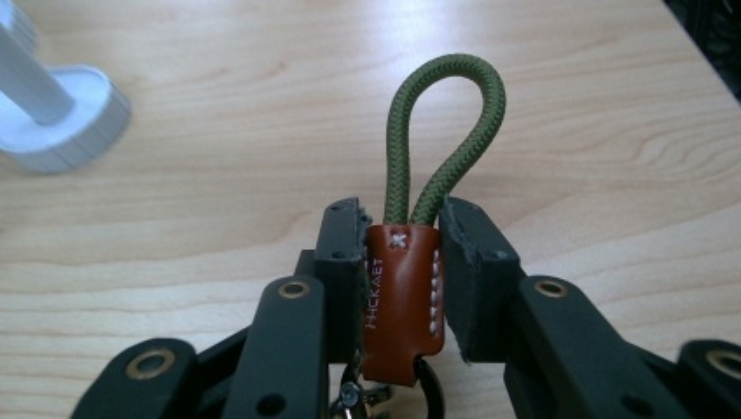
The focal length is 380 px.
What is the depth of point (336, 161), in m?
0.17
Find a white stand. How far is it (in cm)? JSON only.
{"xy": [55, 117], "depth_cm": 18.0}
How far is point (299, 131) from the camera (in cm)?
18.4
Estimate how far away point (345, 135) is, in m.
0.18
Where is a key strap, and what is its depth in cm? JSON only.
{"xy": [399, 297], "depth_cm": 8.7}
